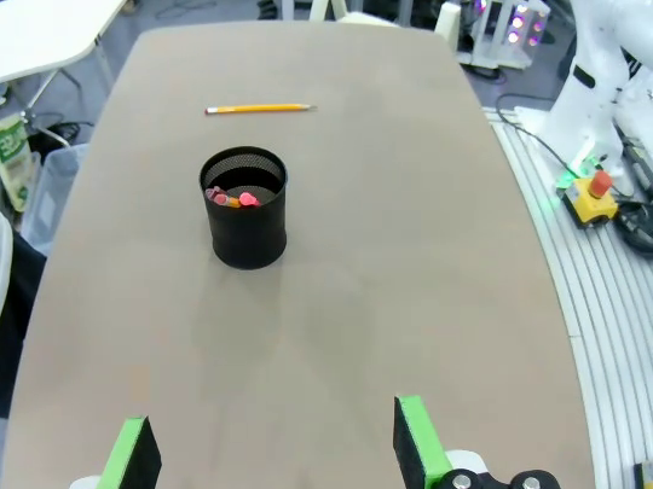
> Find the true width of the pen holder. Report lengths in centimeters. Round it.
7
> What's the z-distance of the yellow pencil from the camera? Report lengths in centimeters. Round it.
59
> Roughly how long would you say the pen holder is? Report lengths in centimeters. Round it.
12
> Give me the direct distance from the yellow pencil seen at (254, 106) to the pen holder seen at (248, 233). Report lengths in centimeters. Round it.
28
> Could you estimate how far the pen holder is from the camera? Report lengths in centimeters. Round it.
41
